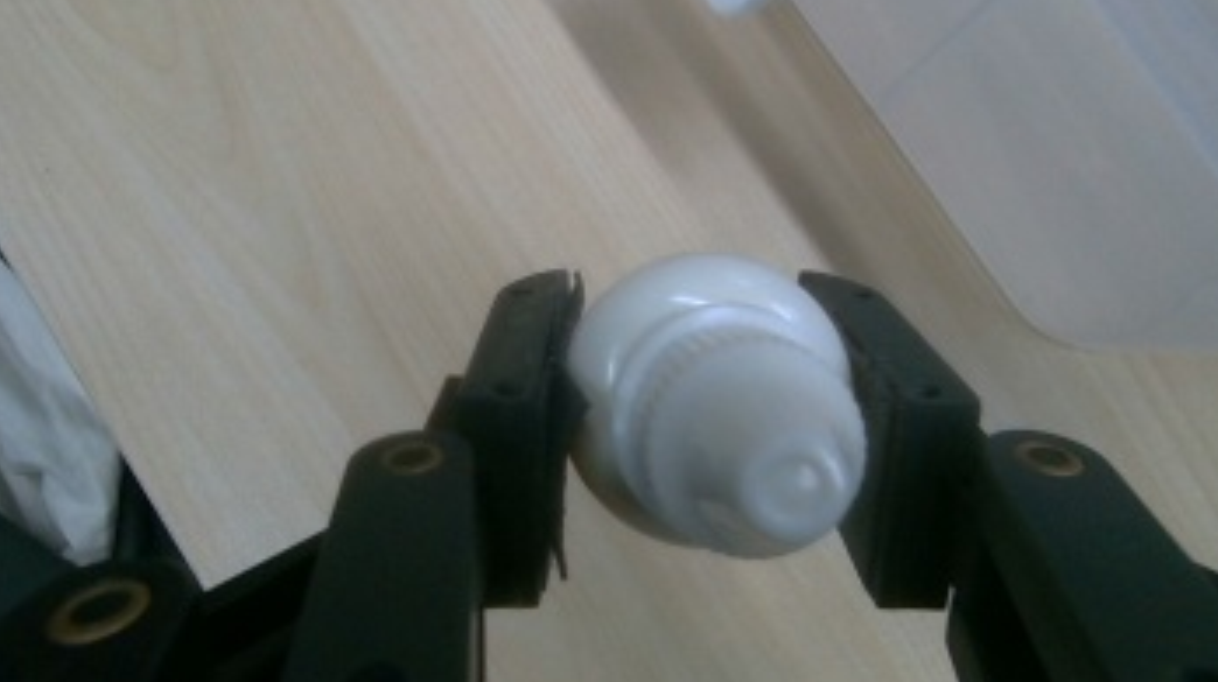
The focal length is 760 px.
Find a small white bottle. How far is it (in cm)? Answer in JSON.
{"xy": [719, 452], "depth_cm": 6.7}
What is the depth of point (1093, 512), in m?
0.06
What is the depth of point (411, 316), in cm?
19.9
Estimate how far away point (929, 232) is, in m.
0.20
